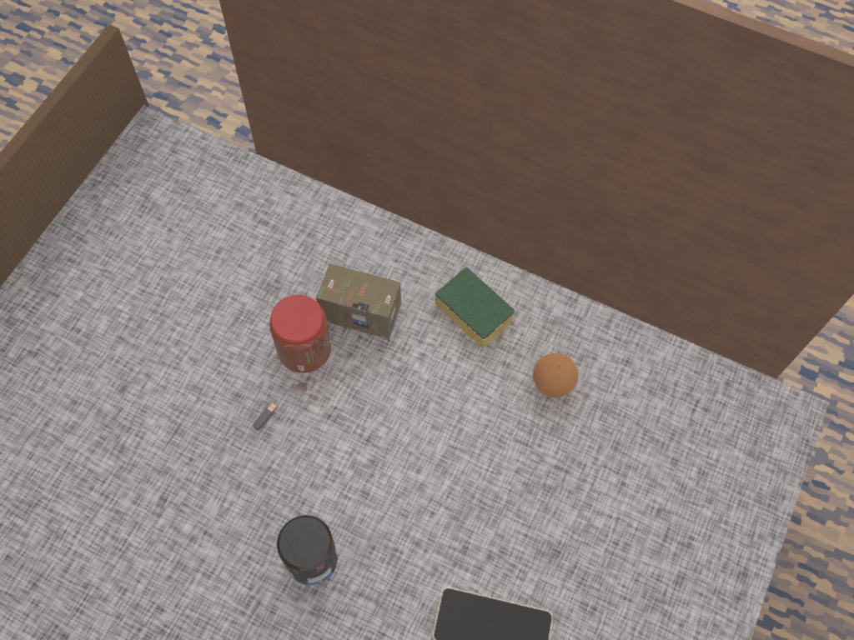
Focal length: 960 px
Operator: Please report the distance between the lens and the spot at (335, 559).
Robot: 1.33 m
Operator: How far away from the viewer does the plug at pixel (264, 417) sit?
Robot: 1.44 m
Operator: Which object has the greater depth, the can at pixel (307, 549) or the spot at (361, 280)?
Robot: the spot at (361, 280)
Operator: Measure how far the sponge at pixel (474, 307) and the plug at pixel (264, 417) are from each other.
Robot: 0.36 m
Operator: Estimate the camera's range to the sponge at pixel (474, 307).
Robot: 1.50 m
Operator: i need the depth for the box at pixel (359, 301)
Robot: 1.45 m
